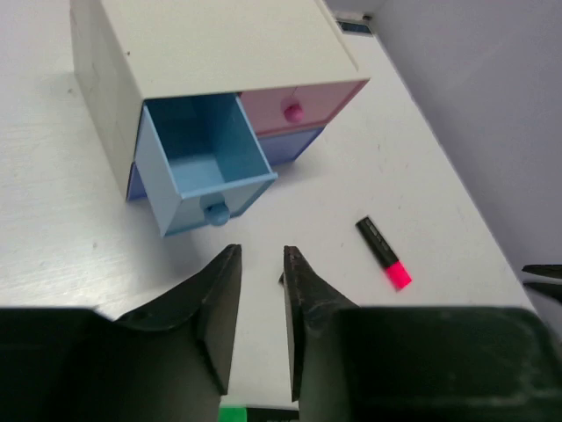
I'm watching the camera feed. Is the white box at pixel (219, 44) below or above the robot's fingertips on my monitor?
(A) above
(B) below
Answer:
(A) above
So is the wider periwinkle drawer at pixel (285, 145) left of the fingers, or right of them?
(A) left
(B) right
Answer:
(B) right
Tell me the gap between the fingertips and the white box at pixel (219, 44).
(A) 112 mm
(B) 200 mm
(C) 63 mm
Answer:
(B) 200 mm
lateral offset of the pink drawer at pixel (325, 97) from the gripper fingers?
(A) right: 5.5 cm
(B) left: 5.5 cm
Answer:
(A) right: 5.5 cm
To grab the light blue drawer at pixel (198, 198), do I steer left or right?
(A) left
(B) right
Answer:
(A) left
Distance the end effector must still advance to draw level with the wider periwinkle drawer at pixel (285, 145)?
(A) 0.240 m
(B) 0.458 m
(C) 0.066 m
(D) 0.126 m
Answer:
(A) 0.240 m
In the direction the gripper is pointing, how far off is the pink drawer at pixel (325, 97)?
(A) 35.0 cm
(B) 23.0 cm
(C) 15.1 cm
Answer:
(B) 23.0 cm
